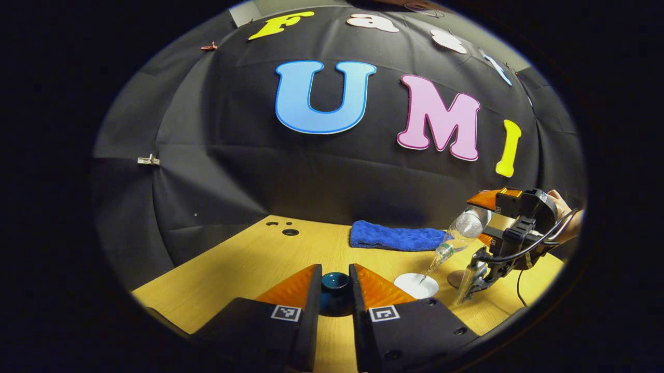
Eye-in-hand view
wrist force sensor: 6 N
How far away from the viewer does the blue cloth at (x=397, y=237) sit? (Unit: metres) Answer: 0.490 m.
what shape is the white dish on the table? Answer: It's round.
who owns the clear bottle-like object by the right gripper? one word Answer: Unknown
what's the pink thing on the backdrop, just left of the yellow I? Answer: a letter M
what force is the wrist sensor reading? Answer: 6 N
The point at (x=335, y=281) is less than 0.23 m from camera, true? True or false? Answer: True.
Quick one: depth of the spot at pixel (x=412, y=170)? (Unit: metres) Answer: 0.499 m.
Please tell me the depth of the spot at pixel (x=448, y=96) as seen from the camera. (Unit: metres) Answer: 0.387 m.
